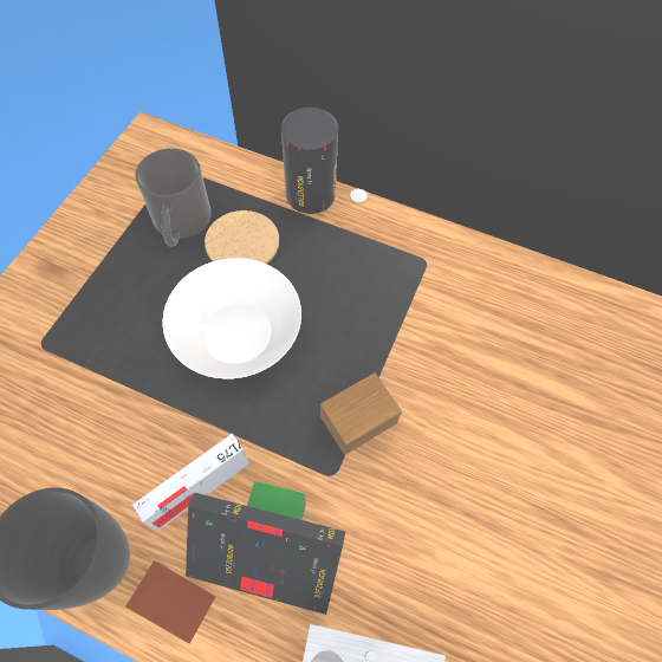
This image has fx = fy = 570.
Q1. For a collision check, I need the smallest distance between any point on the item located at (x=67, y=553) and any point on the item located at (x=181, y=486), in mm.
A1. 17 millimeters

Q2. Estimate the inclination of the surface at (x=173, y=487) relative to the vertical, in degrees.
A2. 90 degrees

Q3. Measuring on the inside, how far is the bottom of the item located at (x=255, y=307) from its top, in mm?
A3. 42 millimeters

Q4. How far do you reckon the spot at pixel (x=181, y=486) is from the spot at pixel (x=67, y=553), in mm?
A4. 128 millimeters

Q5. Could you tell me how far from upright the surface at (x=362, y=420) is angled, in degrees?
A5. 90 degrees

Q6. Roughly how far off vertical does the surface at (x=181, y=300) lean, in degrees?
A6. 38 degrees

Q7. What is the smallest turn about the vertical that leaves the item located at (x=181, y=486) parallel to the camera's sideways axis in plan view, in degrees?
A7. 38 degrees

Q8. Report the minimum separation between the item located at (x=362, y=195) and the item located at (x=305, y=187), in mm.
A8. 20 millimeters

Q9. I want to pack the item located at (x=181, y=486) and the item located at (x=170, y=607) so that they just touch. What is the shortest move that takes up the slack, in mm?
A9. 28 millimeters

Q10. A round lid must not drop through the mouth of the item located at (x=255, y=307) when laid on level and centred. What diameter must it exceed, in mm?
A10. 149 millimeters

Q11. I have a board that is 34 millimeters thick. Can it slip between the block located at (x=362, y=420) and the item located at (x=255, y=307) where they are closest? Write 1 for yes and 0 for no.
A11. 1

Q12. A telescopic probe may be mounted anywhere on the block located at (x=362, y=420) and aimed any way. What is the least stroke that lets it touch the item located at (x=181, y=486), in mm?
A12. 89 millimeters

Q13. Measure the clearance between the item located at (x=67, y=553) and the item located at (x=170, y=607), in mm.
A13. 15 millimeters

